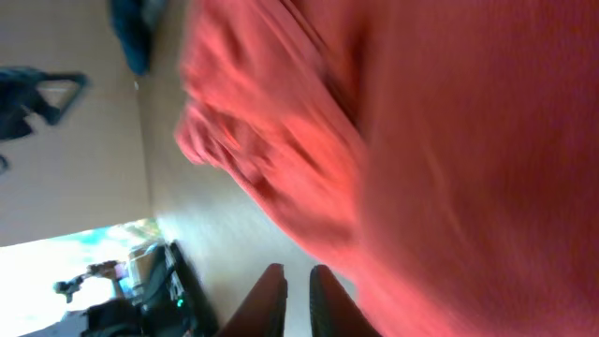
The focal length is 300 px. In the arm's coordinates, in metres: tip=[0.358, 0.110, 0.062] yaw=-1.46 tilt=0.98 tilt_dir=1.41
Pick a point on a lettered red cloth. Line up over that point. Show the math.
Lettered red cloth: pixel (394, 116)
Where the gripper would land: (391, 242)
Error right in the picture ≈ -0.006 m
Error up in the picture ≈ 0.050 m
Picture right, in the arm's axes = (cos(yaw), sin(yaw)) = (cos(-1.46), sin(-1.46)) = (0.111, -0.994)
Picture up, in the arm's axes = (-sin(yaw), cos(yaw)) = (0.994, 0.111)
Move = error right * picture right + error up * picture up = -0.006 * (0.111, -0.994) + 0.050 * (0.994, 0.111) = (0.049, 0.012) m
Target = tip + move = (0.358, 0.110) + (0.049, 0.012) = (0.407, 0.122) m
Length of the move = sqrt(0.049^2 + 0.012^2) = 0.050 m
Lined up already (within 0.02 m)? 0.050 >= 0.02, so no
